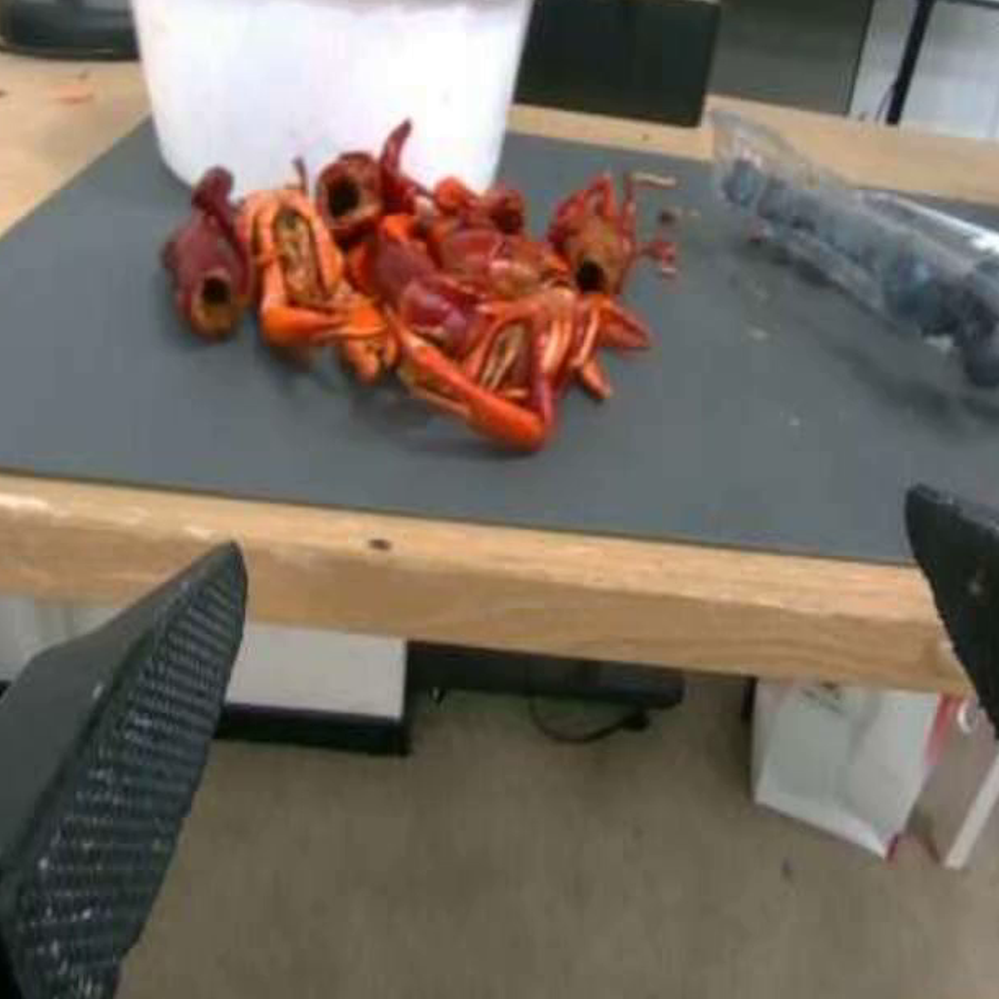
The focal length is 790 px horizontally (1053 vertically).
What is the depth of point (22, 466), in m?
0.231
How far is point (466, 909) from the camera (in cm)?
103.9
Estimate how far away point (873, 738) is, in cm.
111.0
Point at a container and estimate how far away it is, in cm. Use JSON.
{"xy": [290, 41], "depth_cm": 35.0}
